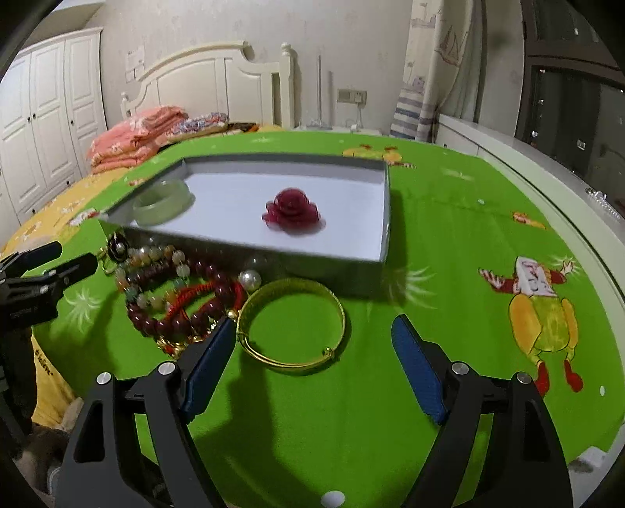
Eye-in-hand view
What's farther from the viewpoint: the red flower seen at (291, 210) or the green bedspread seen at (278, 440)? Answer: The farther one is the red flower.
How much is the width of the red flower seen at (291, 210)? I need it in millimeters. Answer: It's about 43 millimeters across.
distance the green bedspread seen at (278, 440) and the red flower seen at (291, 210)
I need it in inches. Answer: It comes to 6.3 inches.
